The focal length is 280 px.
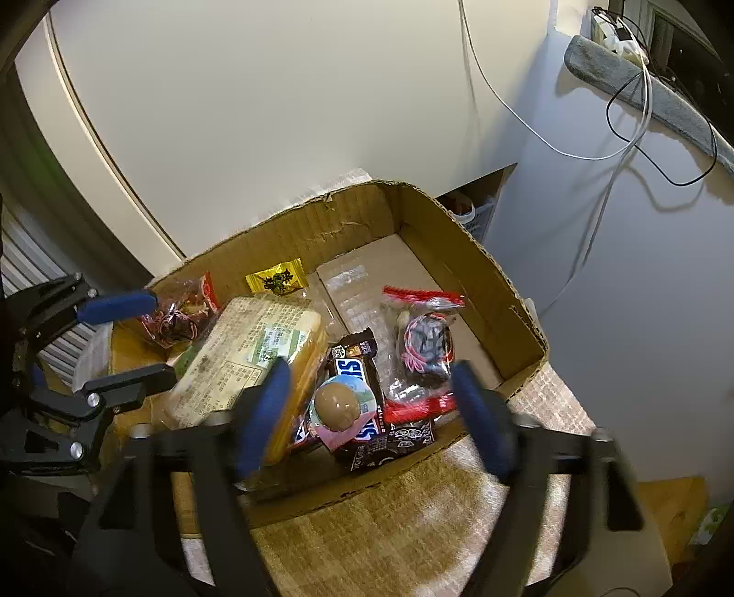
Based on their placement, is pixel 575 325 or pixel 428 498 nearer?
pixel 428 498

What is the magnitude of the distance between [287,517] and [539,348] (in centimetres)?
14.8

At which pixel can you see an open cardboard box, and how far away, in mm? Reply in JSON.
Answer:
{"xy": [481, 255], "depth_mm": 158}

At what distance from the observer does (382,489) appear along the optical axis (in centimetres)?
14.8

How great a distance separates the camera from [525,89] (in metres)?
0.343

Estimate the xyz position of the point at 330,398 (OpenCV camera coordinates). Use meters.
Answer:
(-0.021, 0.060, 0.147)

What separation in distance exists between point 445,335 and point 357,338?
0.189ft

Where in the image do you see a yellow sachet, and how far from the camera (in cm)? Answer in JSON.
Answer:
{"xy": [275, 281], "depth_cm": 21.3}

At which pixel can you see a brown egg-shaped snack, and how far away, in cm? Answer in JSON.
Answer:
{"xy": [337, 404], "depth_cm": 14.5}

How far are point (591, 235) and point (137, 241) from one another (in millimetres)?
715

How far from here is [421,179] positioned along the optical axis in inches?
16.02

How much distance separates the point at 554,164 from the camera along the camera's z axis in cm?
42.9

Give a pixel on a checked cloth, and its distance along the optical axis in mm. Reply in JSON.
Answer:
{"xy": [390, 519], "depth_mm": 136}

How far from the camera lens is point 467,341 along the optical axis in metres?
0.191

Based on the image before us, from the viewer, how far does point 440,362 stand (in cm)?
15.5

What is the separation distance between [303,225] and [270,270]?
0.141 ft

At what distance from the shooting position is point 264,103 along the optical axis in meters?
0.206

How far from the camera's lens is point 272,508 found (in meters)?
0.120

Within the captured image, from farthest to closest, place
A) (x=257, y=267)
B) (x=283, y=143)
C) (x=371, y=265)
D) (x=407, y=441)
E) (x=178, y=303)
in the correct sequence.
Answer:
(x=283, y=143)
(x=371, y=265)
(x=257, y=267)
(x=178, y=303)
(x=407, y=441)

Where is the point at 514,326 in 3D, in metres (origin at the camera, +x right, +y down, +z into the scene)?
(0.083, 0.021, 0.145)

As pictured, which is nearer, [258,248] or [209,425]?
[209,425]
